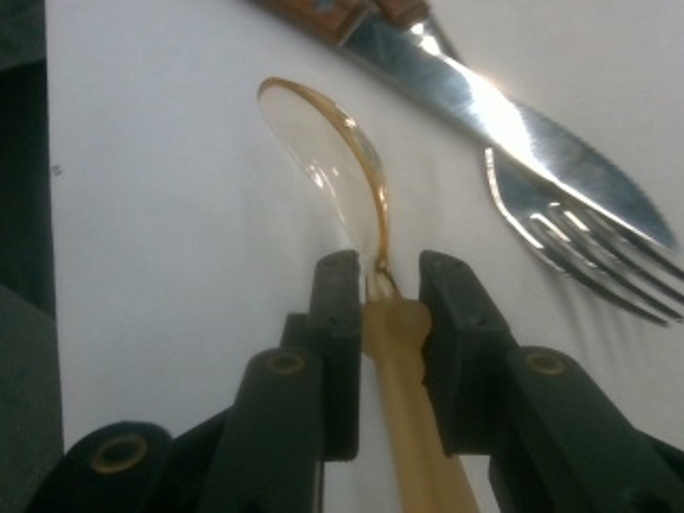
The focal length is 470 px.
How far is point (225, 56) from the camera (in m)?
0.139
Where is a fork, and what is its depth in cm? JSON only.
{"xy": [582, 244], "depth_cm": 13.0}
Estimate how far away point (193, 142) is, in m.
0.134
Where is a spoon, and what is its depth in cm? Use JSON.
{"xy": [321, 135], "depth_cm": 13.4}
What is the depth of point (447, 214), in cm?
13.2
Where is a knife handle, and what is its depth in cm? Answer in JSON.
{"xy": [328, 22], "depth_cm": 13.1}
